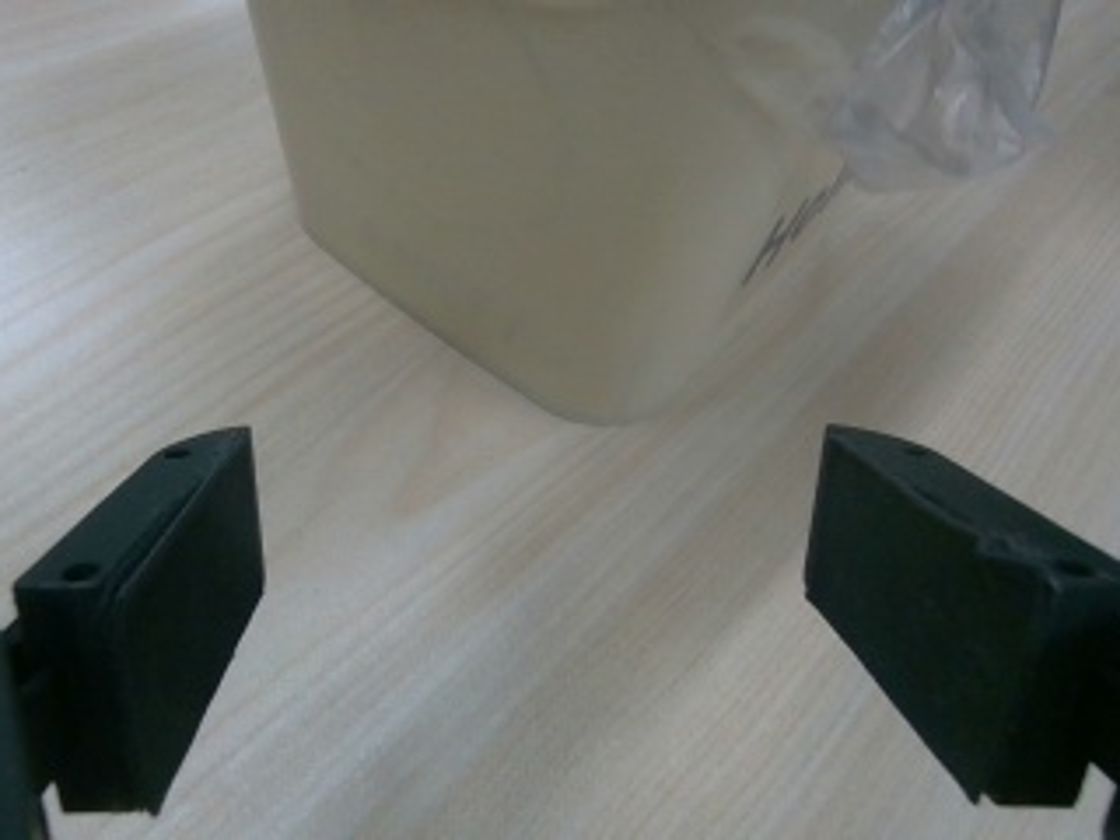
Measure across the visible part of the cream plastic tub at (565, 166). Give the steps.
Real size ≈ 14.4 cm
Opposite edges: (302, 211), (817, 211)
Apparent size = 817 − 302 = 515 px
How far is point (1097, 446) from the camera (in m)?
0.212
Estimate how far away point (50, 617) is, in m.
0.065
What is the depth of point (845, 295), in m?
0.241
